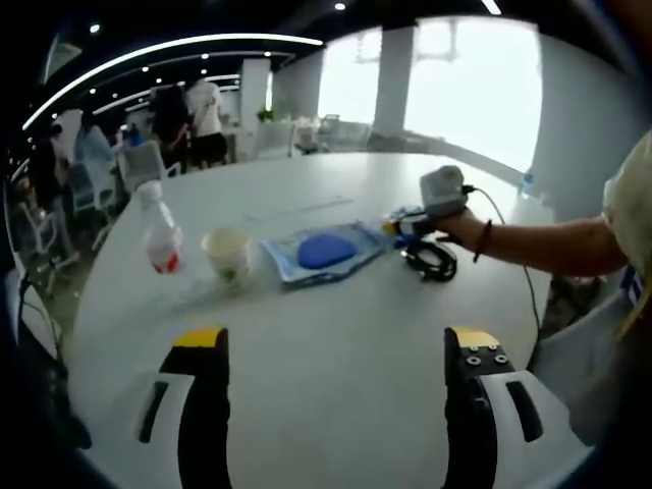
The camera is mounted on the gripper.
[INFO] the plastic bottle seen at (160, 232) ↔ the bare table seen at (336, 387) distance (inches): 10.3
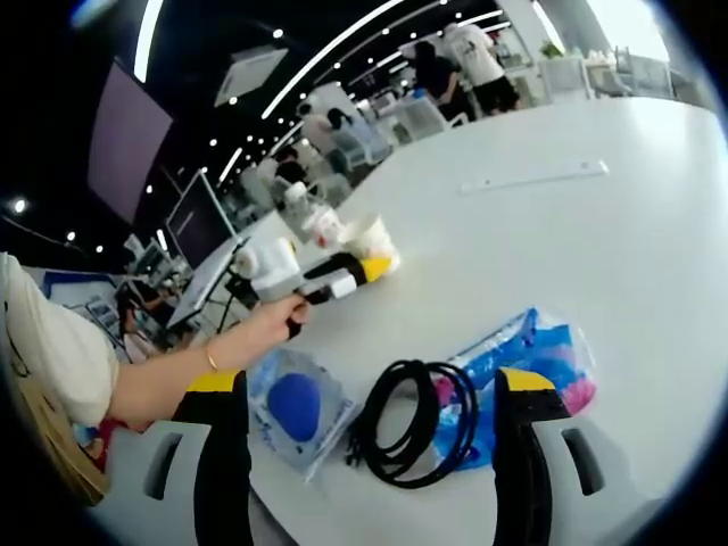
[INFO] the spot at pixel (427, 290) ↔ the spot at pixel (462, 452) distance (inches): 7.7
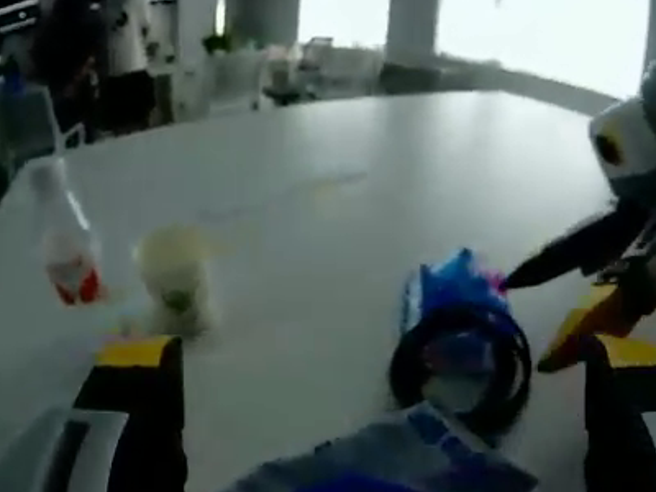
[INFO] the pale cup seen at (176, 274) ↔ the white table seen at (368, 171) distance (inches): 17.5
